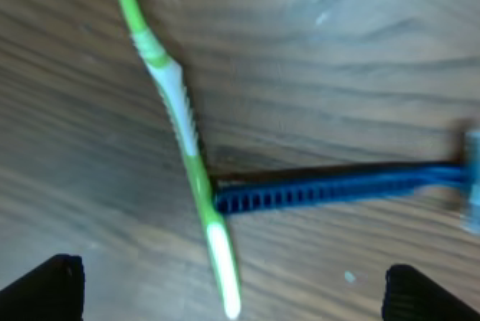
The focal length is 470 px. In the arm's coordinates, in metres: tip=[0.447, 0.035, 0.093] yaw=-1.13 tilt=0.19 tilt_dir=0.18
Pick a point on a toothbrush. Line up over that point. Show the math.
Toothbrush: at (176, 108)
Spot straight below the gripper: (218, 133)
Gap right in the image ~ -0.016 m
Gap up in the image ~ 0.012 m
Image right, in the arm's axes = (cos(yaw), sin(yaw)) = (cos(-1.13), sin(-1.13)) = (0.427, -0.904)
Image up, in the arm's axes = (-sin(yaw), cos(yaw)) = (0.904, 0.427)
Move = gap right * image right + gap up * image up = -0.016 * (0.427, -0.904) + 0.012 * (0.904, 0.427) = (0.004, 0.020) m
Goal = tip + move = (0.447, 0.035) + (0.004, 0.020) = (0.451, 0.055) m
Distance to move = sqrt(0.004**2 + 0.020**2) = 0.02040 m
Lined up already (within 0.02 m)? 0.02040 >= 0.02, so no
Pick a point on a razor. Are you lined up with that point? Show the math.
Razor: at (347, 187)
Spot straight below the gripper: (218, 133)
Gap right in the image ~ 0.052 m
Gap up in the image ~ -0.020 m
Image right, in the arm's axes = (cos(yaw), sin(yaw)) = (cos(-1.13), sin(-1.13)) = (0.427, -0.904)
Image up, in the arm's axes = (-sin(yaw), cos(yaw)) = (0.904, 0.427)
Move = gap right * image right + gap up * image up = 0.052 * (0.427, -0.904) + (-0.020) * (0.904, 0.427) = (0.004, -0.056) m
Goal = tip + move = (0.447, 0.035) + (0.004, -0.056) = (0.451, -0.021) m
Distance to move = sqrt(0.004**2 + (-0.056)**2) = 0.056 m
Lined up (within 0.02 m)? 0.056 >= 0.02, so no
